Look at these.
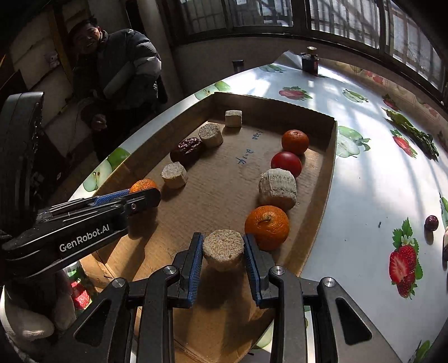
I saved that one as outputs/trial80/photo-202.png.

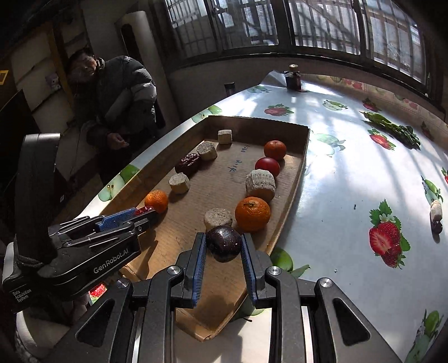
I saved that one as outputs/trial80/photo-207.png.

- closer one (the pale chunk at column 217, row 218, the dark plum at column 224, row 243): dark plum
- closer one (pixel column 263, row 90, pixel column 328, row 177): pixel column 328, row 177
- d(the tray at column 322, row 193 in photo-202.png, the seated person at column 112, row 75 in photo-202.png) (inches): 40.0
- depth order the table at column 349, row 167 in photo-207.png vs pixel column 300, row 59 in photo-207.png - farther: pixel column 300, row 59 in photo-207.png
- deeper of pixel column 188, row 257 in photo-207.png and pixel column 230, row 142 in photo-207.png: pixel column 230, row 142 in photo-207.png
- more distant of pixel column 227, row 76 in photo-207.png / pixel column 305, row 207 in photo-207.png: pixel column 227, row 76 in photo-207.png
